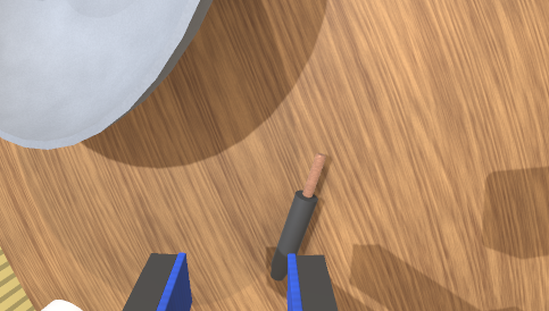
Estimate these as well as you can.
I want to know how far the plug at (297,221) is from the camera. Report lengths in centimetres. 14.7
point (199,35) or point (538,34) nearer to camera point (538,34)
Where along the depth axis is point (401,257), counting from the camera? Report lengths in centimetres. 15.1
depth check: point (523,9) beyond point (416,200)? no
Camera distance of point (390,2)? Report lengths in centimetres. 12.4
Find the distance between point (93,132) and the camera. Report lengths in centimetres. 11.0
